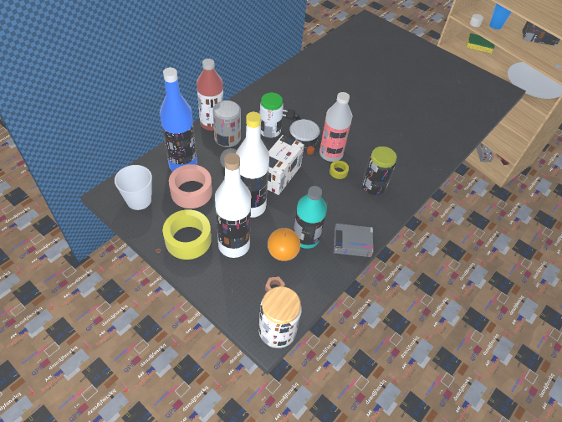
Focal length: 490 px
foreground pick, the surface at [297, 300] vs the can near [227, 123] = surface at [297, 300]
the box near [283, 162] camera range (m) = 1.22
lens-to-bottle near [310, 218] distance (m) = 1.07
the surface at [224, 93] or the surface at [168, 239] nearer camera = surface at [168, 239]
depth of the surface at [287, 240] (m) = 1.10
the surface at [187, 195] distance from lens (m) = 1.18
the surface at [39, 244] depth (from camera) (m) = 1.86
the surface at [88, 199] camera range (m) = 1.22
